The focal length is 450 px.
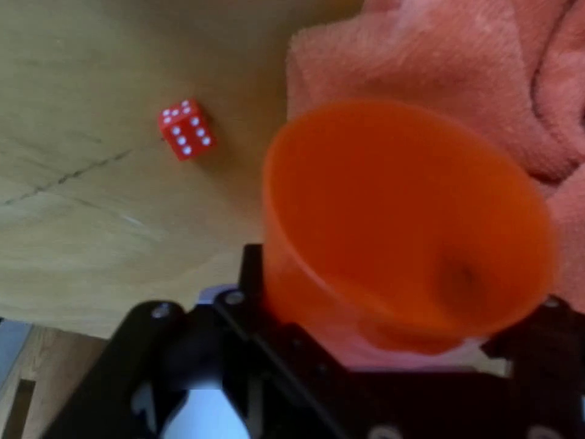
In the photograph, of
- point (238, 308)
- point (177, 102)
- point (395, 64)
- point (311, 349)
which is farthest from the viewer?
point (177, 102)

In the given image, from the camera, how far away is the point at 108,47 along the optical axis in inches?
5.65

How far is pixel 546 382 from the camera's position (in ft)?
0.279

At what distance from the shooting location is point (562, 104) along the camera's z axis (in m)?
0.158

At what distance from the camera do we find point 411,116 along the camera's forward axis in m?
0.141

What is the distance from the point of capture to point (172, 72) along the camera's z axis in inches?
6.04

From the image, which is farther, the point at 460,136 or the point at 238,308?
the point at 460,136

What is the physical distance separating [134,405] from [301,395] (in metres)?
0.032

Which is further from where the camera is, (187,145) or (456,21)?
(187,145)

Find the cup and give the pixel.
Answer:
(401, 213)

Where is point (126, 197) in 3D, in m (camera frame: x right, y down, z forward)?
(-0.065, -0.009, 0.172)

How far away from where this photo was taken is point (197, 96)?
0.525ft

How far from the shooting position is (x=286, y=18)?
0.156 m

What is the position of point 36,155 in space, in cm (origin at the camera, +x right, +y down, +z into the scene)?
(-9.1, -2.3, 15.4)

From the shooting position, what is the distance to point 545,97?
161mm

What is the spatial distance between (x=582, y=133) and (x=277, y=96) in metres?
0.105

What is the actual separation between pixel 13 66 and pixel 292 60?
90 mm

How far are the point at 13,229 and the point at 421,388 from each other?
15.4 centimetres
